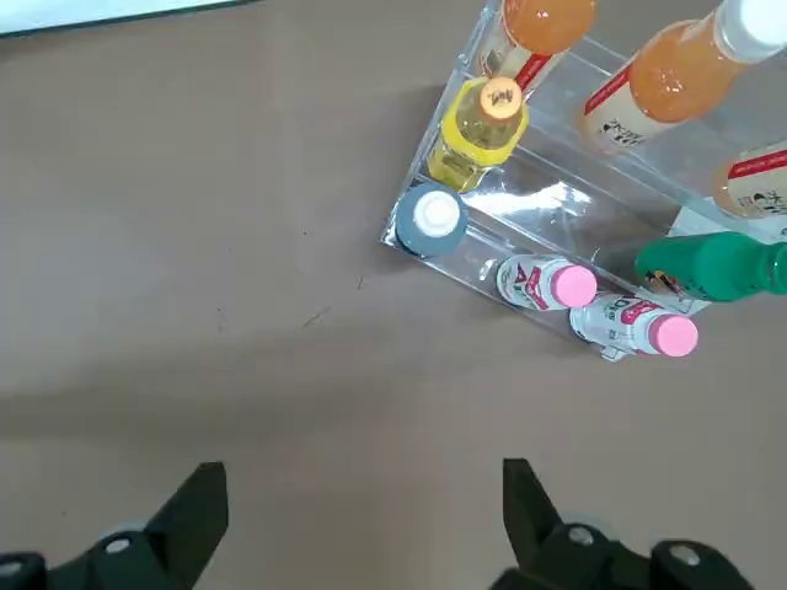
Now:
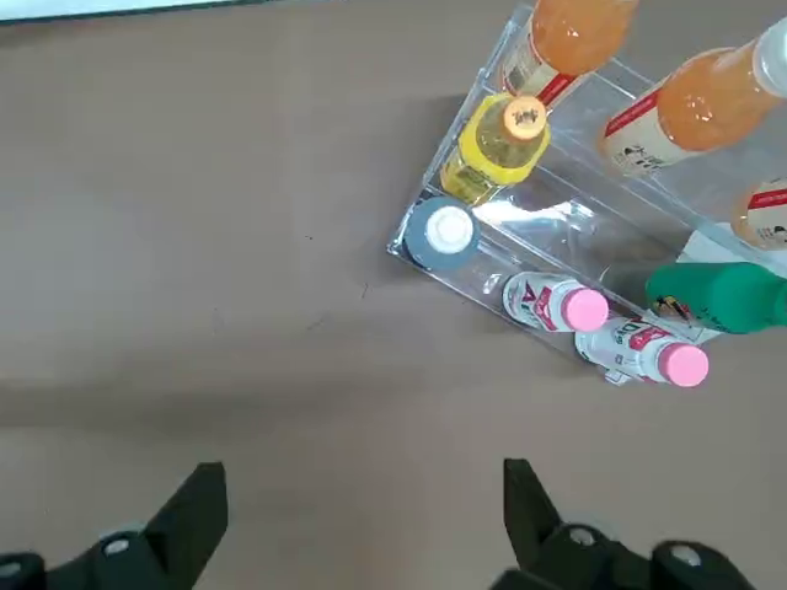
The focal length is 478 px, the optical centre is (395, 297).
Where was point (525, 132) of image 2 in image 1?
[502, 112]
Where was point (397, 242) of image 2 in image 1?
[390, 232]
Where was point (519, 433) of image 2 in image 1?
[520, 414]
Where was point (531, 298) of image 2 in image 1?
[523, 278]
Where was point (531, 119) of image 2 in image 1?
[507, 99]
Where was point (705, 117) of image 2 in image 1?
[675, 88]
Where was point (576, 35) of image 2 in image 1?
[546, 15]
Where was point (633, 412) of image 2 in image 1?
[632, 388]
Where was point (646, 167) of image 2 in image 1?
[625, 143]
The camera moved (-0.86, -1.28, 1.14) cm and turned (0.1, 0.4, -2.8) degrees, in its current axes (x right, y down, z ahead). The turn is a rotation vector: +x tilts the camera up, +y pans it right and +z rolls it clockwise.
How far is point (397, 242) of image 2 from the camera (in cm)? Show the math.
Match in image 1: (390, 232)
Lens distortion: small
With the camera's turn undone = (390, 232) rotated by (-0.1, -0.4, 2.8) degrees = (390, 233)
Parallax in y = 233 - 242 = -9 px, too small to triangulate
Estimated depth: about 61.5 cm
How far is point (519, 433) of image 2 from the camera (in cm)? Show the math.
Match in image 1: (520, 414)
Lens distortion: small
With the camera's turn undone = (520, 414) rotated by (-0.1, -0.4, 2.8) degrees = (511, 421)
Parallax in y = 421 - 433 = -12 px
Pixels from centre = 421 - 297 = 124 px
Depth = (focal length * move down - pixels from centre * move ahead) / parallax = (478 * (-1.28) - 124 * 1.14) / (-12) = (-611.84 - 141.36) / (-12) = -753.2 / (-12) = 62.8 cm
